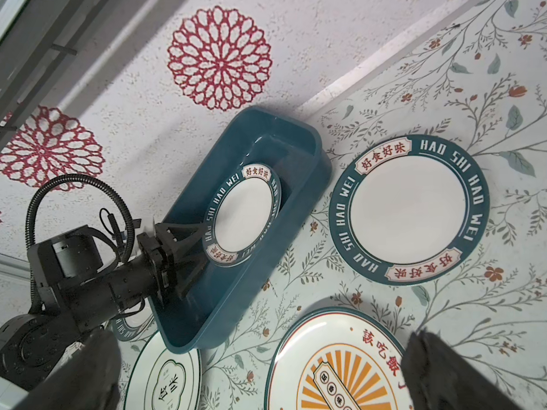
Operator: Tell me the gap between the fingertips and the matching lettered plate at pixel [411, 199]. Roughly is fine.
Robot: 326 millimetres
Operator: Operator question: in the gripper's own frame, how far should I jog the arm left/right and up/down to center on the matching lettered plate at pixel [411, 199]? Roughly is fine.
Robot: right by 178 millimetres; down by 100 millimetres
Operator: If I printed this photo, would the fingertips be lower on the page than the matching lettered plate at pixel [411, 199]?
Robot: yes
